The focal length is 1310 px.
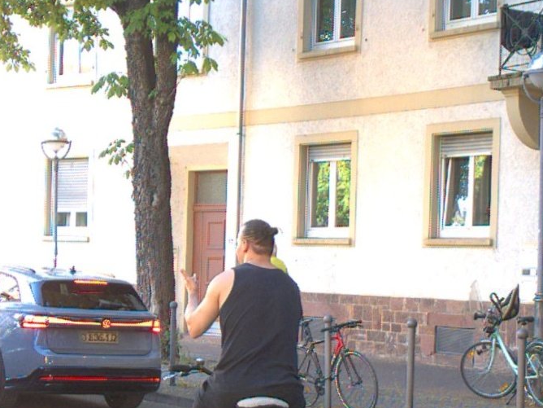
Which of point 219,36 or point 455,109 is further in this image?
point 219,36

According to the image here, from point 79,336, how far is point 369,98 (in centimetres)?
920

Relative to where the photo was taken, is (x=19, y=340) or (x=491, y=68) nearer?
(x=19, y=340)

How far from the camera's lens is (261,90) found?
77.2 ft

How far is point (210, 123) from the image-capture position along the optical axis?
80.0 feet

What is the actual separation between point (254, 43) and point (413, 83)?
3932 mm

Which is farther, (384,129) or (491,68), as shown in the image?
(384,129)

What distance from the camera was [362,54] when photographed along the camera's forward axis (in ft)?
71.5

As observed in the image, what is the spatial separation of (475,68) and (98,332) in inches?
332

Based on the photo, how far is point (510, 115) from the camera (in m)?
18.9

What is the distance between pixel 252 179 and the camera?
77.5 feet

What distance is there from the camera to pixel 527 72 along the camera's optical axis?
17.8 metres

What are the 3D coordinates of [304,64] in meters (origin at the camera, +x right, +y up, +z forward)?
(0.57, 2.28, 22.83)

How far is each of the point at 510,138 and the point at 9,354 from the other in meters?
8.72

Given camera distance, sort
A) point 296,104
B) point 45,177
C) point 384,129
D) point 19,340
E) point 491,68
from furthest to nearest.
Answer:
point 45,177 > point 296,104 > point 384,129 > point 491,68 > point 19,340

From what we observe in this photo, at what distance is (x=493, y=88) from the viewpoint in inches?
721

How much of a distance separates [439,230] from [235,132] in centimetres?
505

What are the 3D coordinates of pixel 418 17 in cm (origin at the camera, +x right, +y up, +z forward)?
(231, 279, 2096)

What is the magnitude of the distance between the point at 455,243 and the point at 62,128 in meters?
10.1

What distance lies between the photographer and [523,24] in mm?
18293

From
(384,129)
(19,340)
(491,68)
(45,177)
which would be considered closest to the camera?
(19,340)

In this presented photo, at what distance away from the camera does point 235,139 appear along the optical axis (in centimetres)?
2395

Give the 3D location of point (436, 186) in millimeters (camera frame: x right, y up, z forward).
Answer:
(2563, 262, 20522)
